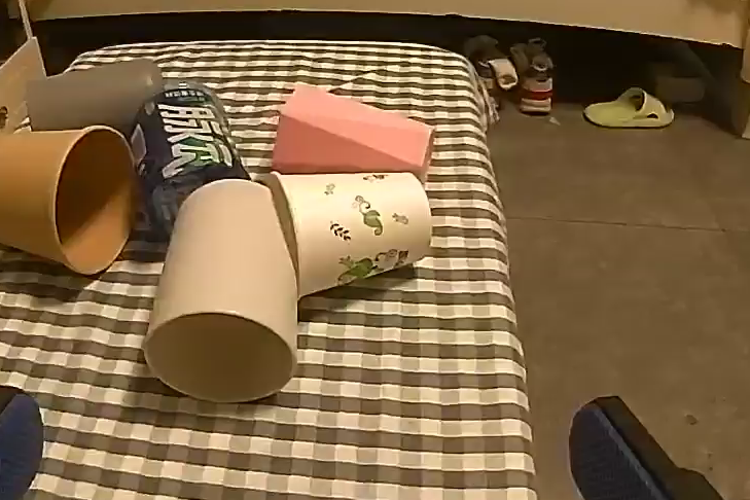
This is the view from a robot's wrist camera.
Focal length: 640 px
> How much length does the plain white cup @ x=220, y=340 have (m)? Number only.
0.114
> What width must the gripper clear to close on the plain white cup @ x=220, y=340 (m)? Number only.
0.064
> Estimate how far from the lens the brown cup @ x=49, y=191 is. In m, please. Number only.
0.324
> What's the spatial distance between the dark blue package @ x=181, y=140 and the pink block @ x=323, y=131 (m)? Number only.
0.089
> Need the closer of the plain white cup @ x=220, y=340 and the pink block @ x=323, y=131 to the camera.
plain white cup
